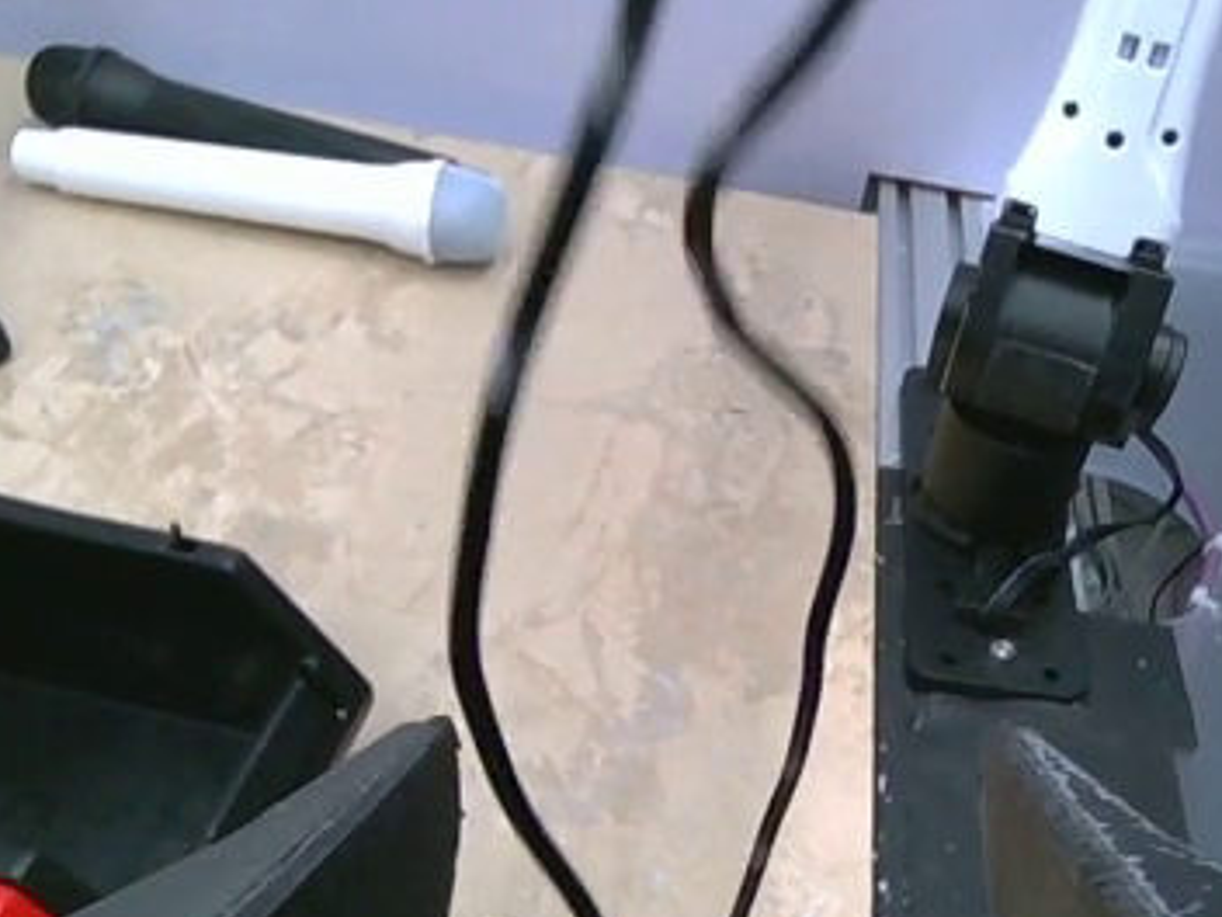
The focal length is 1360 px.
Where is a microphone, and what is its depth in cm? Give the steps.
Location: (432, 210)
Edges: (21, 130), (505, 223)
Apparent size = sqrt((505 - 21)^2 + (223 - 130)^2) = 493 px
True size: about 23.7 cm
Depth = focal length * true size / apparent size = 1360 * 23.7 / 493 = 65.4 cm
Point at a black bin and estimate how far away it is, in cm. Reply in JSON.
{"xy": [46, 699], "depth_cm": 44.4}
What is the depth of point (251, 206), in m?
0.651
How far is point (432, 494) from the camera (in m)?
0.549
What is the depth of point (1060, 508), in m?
0.551
